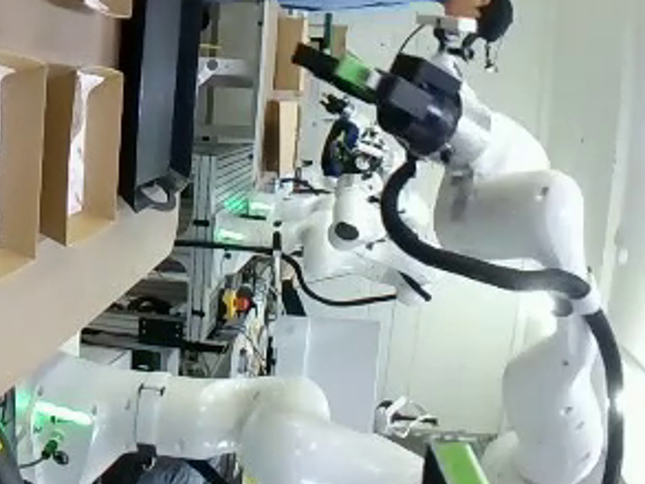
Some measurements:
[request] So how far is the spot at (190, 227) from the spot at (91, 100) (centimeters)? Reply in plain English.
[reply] A string stretched from the spot at (190, 227) to the spot at (91, 100) would measure 194.4 centimeters.
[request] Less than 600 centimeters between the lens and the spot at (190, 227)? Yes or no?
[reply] Yes.
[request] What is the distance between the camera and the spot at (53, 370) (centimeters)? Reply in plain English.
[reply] The camera sees the spot at (53, 370) at a depth of 104.4 centimeters.
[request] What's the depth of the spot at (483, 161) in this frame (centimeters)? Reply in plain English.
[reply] The range from the camera to the spot at (483, 161) is 88.4 centimeters.
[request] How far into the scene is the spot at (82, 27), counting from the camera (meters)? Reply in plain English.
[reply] The depth of the spot at (82, 27) is 0.670 meters.
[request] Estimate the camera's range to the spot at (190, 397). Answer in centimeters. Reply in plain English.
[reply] The spot at (190, 397) sits 104.9 centimeters from the camera.
